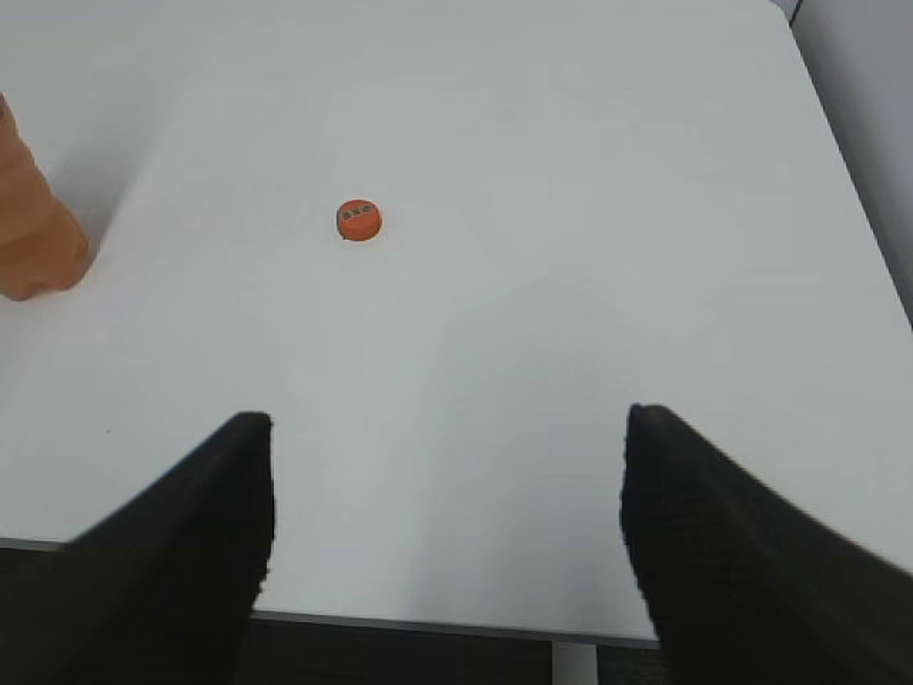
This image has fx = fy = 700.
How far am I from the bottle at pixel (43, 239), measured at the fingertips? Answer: approximately 39.0cm
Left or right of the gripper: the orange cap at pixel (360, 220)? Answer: left
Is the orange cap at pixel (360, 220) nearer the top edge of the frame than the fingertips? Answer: yes
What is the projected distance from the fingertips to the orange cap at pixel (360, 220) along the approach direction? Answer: approximately 35.9cm
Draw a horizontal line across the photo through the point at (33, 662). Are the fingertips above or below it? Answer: above
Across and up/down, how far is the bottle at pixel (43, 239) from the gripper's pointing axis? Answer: 23.6cm left, 5.8cm down
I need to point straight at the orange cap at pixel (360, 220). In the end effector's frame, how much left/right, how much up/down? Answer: 5.6cm left, 6.4cm down
